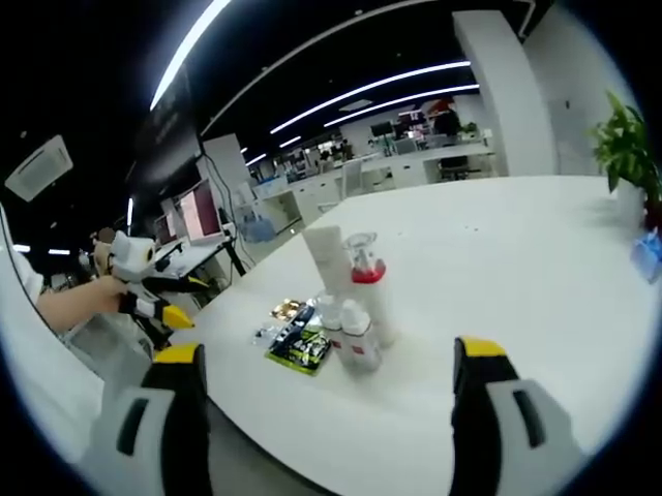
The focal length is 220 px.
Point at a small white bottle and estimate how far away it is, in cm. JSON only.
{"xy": [357, 326], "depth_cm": 22.5}
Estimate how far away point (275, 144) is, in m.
4.96
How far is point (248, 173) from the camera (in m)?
4.42
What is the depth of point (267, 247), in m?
3.36
